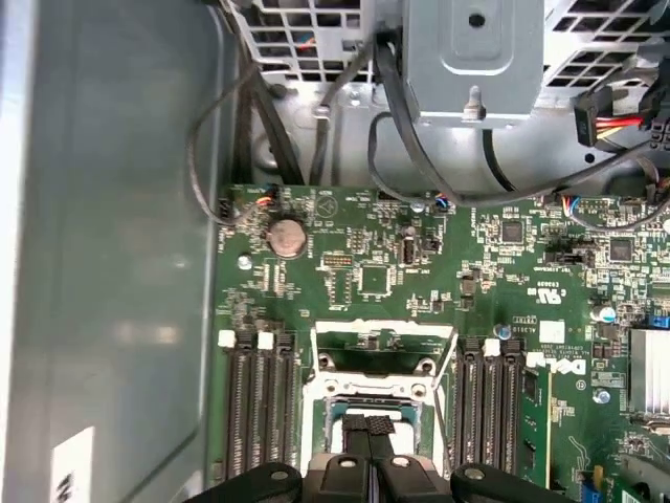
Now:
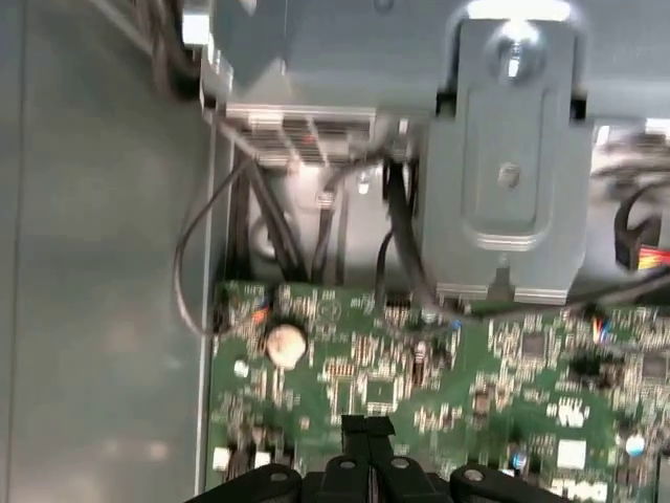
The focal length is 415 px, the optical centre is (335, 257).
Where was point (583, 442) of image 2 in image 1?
[562, 322]
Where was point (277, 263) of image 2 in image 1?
[278, 172]
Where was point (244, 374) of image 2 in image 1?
[248, 267]
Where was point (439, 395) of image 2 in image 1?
[429, 281]
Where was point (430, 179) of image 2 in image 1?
[412, 23]
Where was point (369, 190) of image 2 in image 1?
[360, 103]
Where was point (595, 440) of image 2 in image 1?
[572, 319]
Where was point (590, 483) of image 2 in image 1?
[570, 359]
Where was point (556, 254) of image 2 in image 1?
[519, 80]
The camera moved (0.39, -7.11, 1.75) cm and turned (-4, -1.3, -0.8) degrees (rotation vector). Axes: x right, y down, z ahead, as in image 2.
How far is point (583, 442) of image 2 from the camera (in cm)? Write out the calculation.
Match in image 1: (562, 322)
Lens distortion: small
With the camera's turn undone = (562, 322) rotated by (4, 1.3, 0.8) degrees = (572, 296)
Shift in y = 296 - 442 = -146 px
Pixels from centre = 296 - 257 = 39 px
Depth = (focal length * move down - pixels from centre * move ahead) / shift = (415 * (-7.11) - 39 * 1.75) / (-146) = (-2950.65 - 68.25) / (-146) = -3018.9 / (-146) = 20.7 cm
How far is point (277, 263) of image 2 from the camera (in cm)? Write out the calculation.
Match in image 1: (278, 172)
Lens distortion: small
With the camera's turn undone = (278, 172) rotated by (4, 1.3, 0.8) degrees = (288, 141)
Shift in y = 141 - 263 = -122 px
Pixels from centre = 141 - 257 = -116 px
Depth = (focal length * move down - pixels from centre * move ahead) / shift = (415 * (-7.11) - (-116) * 1.75) / (-122) = (-2950.65 - (-203)) / (-122) = -2747.65 / (-122) = 22.5 cm
